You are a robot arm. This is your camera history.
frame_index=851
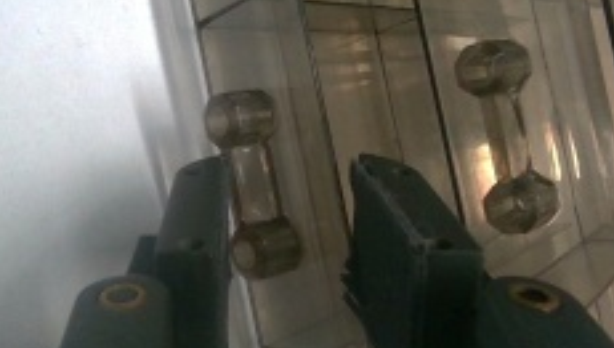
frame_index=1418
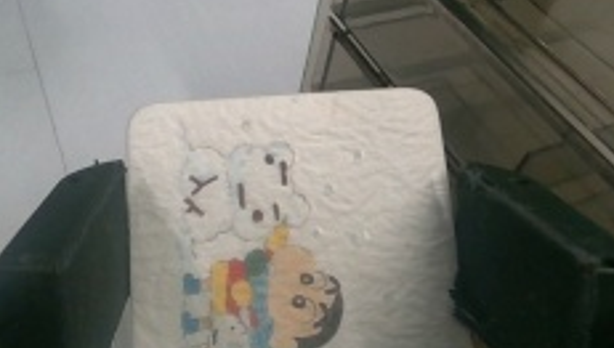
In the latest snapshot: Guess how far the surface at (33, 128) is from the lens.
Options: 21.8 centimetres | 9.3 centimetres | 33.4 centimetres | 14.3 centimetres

21.8 centimetres

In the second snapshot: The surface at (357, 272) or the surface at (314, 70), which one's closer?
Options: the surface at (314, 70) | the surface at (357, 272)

the surface at (357, 272)

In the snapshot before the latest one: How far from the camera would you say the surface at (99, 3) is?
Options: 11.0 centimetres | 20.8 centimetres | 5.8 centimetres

11.0 centimetres

